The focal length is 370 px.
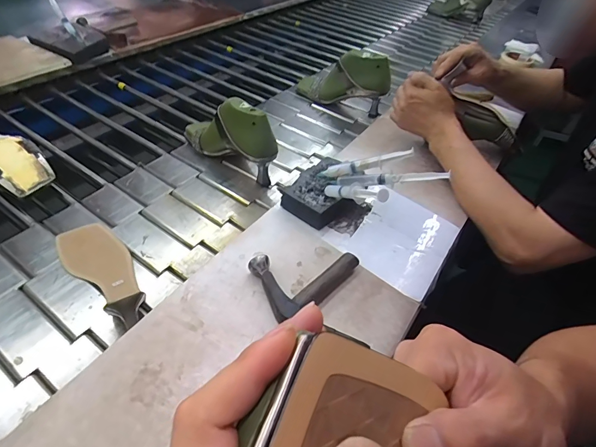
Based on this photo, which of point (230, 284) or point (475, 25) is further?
point (475, 25)

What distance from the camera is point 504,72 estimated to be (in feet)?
2.309

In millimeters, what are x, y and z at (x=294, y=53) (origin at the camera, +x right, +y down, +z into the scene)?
(-13, -551, 1192)

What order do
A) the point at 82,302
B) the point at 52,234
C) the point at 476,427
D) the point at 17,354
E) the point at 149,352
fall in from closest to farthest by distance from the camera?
the point at 476,427
the point at 149,352
the point at 17,354
the point at 82,302
the point at 52,234

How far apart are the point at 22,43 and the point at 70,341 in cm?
87.4

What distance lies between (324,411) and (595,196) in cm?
50.5

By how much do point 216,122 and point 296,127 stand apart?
0.759 feet

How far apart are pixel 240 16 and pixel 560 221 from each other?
121.7 centimetres

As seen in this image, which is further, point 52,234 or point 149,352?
point 52,234

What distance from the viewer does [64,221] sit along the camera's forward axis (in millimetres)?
584

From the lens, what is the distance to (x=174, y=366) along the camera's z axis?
1.247ft

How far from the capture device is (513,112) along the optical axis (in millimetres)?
859

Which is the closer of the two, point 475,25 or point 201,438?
point 201,438

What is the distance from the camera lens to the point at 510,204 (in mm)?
528

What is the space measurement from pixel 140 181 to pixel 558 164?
73.5 cm

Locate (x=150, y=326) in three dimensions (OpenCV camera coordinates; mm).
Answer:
(-163, 114, 407)

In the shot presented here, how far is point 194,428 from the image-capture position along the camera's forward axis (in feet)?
0.390

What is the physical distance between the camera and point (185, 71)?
1.010 meters

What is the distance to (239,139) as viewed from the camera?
627 mm

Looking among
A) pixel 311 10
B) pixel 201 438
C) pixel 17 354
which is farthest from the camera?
pixel 311 10

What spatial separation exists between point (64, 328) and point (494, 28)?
188.8 centimetres

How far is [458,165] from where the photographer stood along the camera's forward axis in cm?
59.7

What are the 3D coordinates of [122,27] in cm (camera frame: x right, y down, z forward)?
(-51.7, -57.7, 108.4)
